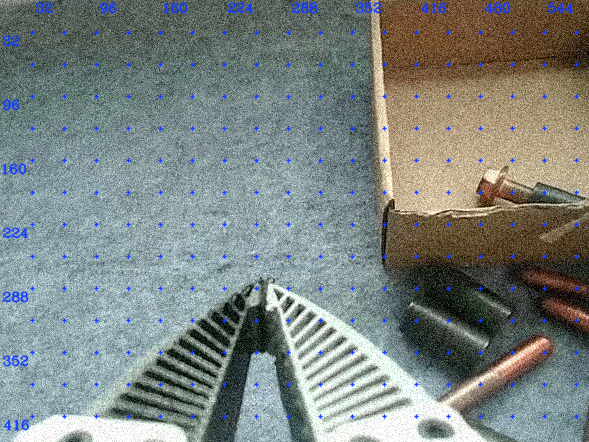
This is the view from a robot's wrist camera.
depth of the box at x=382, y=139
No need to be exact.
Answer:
20 cm
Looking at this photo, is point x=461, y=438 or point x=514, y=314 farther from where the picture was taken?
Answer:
point x=514, y=314
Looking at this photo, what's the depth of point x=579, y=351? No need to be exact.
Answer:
19 cm
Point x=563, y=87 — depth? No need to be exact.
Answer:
27 cm
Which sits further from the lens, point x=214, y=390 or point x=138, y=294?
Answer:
point x=138, y=294
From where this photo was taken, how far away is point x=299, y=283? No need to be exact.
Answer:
23 cm
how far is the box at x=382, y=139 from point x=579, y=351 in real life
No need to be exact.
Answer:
12 cm
